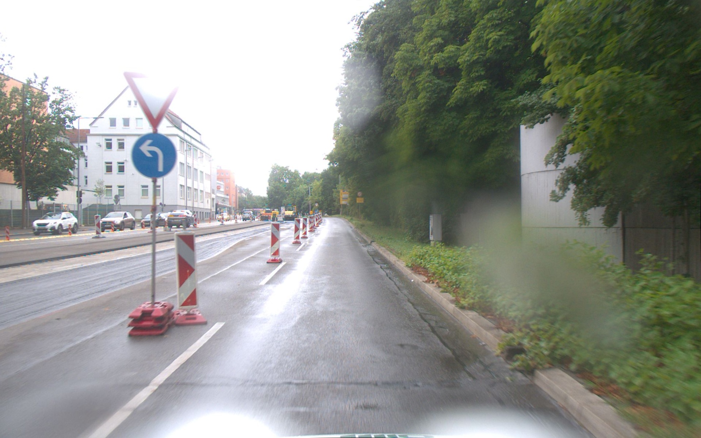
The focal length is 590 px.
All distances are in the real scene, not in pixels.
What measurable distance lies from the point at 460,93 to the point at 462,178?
9.11 ft

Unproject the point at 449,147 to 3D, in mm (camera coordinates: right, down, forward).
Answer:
(3312, -2304, 20966)

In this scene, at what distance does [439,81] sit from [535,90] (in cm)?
383

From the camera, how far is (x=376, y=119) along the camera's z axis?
31962 mm

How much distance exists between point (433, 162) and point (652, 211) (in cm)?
942

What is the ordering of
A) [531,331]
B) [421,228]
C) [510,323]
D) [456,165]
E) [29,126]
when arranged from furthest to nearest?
[29,126]
[421,228]
[456,165]
[510,323]
[531,331]

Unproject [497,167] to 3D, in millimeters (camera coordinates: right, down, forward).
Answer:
(4814, -1564, 20142)

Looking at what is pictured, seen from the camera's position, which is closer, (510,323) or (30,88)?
(510,323)

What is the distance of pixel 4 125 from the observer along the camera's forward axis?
1993 inches

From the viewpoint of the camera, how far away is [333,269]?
53.9 feet

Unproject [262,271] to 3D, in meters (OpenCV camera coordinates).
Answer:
(-2.48, 1.41, 15.64)

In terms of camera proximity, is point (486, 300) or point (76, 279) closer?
point (486, 300)

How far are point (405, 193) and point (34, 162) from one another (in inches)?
1538

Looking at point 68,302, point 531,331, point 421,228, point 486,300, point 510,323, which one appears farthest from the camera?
point 421,228

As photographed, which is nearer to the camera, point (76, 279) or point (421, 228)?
point (76, 279)

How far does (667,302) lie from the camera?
18.4 feet

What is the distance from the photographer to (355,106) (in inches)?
1264

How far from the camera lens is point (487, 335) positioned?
7355mm

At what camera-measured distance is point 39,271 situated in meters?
15.2

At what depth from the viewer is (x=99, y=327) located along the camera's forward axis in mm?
8015

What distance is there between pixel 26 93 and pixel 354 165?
3015cm

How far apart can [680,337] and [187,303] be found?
6285mm

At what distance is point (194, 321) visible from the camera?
8.29 meters
